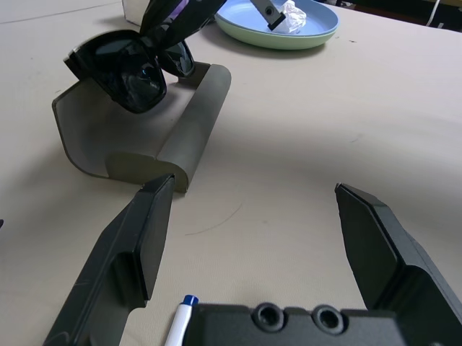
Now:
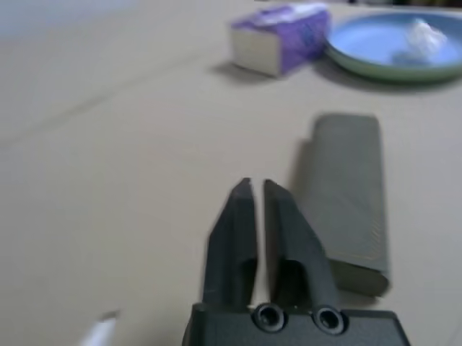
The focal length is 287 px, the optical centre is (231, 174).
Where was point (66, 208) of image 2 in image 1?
out of view
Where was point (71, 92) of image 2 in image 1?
out of view
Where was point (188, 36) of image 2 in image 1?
out of view
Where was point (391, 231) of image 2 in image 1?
[219, 152]
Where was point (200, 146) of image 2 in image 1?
[69, 83]
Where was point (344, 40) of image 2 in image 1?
[231, 10]
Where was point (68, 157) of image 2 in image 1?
out of view
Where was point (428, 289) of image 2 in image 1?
[231, 188]
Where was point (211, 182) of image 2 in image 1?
hidden
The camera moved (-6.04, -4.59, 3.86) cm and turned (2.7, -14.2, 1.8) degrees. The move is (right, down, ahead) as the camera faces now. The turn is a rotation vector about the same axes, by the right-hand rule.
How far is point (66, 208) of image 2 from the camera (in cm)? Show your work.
Same point in image 1: out of view, so can't triangulate
Depth ≈ 23.9 cm
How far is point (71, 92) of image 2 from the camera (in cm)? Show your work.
Same point in image 1: out of view, so can't triangulate
Depth ≈ 41.3 cm
